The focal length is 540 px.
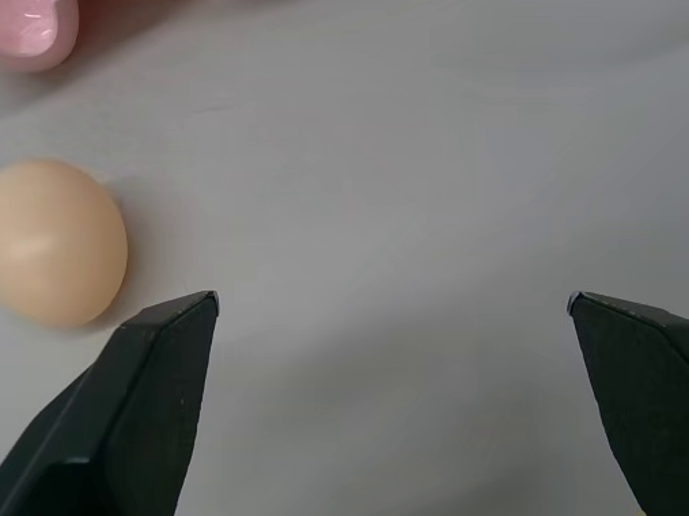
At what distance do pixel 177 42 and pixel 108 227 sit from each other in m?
0.085

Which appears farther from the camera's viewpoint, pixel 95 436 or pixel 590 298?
pixel 590 298

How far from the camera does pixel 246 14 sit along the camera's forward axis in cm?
19.9

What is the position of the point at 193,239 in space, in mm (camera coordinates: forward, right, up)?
(165, -46, 6)

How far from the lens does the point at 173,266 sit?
161 millimetres

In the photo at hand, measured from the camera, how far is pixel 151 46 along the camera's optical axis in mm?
196

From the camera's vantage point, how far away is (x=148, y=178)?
175mm

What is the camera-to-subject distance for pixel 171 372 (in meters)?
0.076

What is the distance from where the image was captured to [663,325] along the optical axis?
7.8 centimetres

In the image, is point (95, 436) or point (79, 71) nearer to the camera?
point (95, 436)

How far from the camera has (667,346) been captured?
0.074m

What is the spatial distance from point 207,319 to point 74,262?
0.064 meters

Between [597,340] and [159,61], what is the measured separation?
0.562 feet

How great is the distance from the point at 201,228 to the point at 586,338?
0.115 meters

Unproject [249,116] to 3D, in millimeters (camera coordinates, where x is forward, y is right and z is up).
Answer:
(183, -32, 48)

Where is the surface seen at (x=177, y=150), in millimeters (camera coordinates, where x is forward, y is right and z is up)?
(179, -55, 36)

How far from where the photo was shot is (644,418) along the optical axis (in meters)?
0.079

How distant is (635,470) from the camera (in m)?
0.080

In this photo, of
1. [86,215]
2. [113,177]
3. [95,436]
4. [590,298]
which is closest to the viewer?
[95,436]

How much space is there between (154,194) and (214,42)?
63 millimetres

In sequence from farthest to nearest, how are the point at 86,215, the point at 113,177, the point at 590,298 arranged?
the point at 113,177 > the point at 86,215 > the point at 590,298
